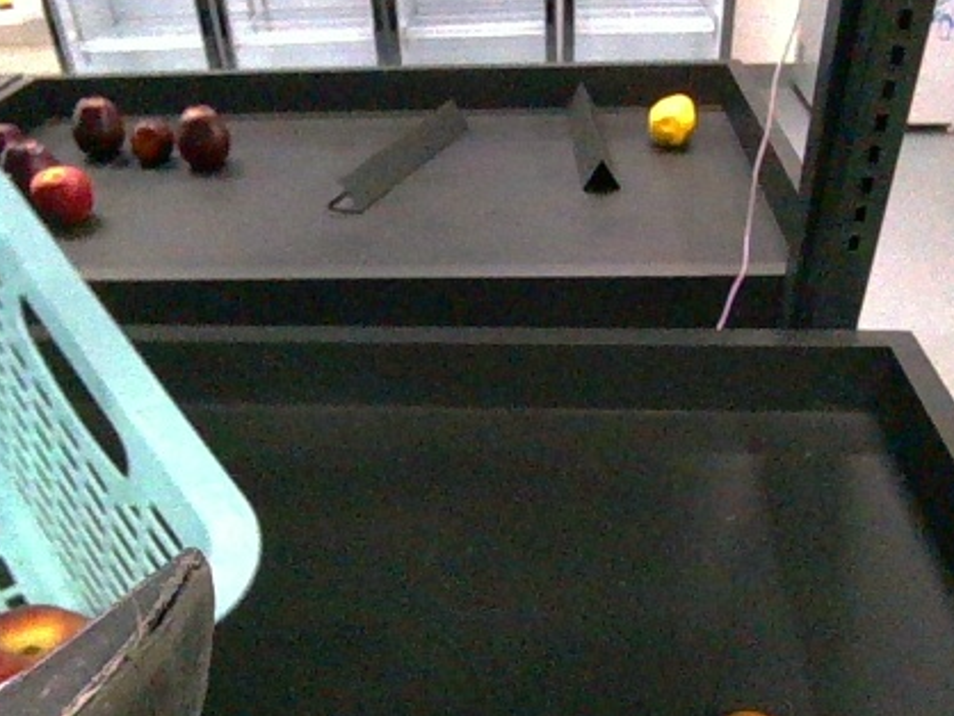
From where this photo was taken, how far away is the red apple at column 12, row 641?
A. 22.7 cm
B. 37.9 cm

B

What is the two-direction offset between the gripper axis and the red apple at column 12, row 641?
A. 21.9 cm to the right / 21.4 cm down
B. 21.9 cm to the left / 21.4 cm down
C. 21.9 cm to the left / 21.4 cm up
D. 21.9 cm to the right / 21.4 cm up

B

